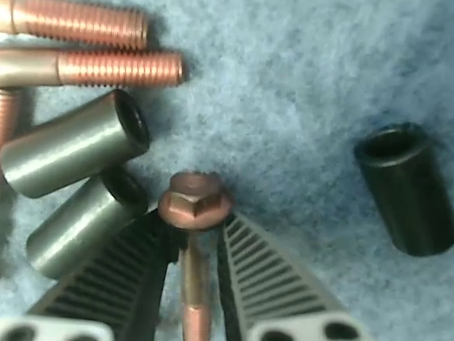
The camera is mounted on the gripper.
| the dark sleeve near (405, 187) actual length | 1.5 inches. |
| 3D distance between the loose bolts near (79, 67) and the copper bolt near (195, 203) | 1.8 inches. |
| the loose bolts near (79, 67) depth estimate | 3.9 inches. |
